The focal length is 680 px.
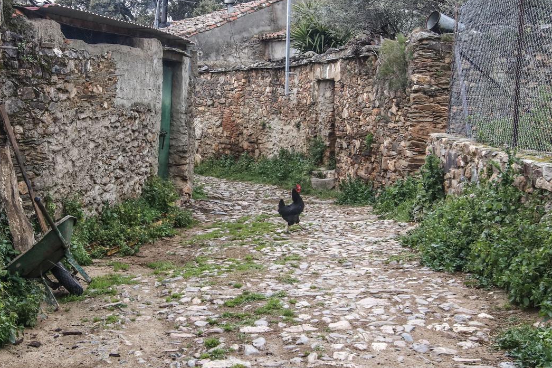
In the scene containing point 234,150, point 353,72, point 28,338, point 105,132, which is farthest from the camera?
point 234,150

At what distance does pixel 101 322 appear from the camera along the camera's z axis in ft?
16.9

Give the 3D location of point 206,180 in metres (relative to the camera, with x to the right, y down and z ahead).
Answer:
(-1.65, -0.09, 15.93)

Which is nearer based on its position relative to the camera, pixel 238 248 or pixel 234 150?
pixel 238 248

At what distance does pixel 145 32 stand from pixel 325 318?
5489 mm

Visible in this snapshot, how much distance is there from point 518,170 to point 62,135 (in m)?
4.54

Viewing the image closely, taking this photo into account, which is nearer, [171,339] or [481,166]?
[171,339]

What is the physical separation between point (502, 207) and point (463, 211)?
28.1 inches

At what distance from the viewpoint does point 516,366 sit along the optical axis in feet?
14.0

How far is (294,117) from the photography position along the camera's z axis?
1595 centimetres

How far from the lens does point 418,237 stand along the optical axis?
25.9 feet

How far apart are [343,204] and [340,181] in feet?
4.18

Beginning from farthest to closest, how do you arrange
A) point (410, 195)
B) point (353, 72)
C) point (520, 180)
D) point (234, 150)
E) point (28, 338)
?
point (234, 150)
point (353, 72)
point (410, 195)
point (520, 180)
point (28, 338)

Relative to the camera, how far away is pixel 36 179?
261 inches

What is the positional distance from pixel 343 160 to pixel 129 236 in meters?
6.64

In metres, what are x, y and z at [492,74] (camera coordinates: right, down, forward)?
(2.56, -1.33, 8.44)

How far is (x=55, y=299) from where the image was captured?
551cm

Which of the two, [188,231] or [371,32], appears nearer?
[188,231]

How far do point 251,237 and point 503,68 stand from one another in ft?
12.0

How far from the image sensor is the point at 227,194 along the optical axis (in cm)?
1364

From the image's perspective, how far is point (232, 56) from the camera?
20256mm

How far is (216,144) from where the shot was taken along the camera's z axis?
18.1 meters

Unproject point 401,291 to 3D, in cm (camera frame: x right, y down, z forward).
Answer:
(106, 91, 606)
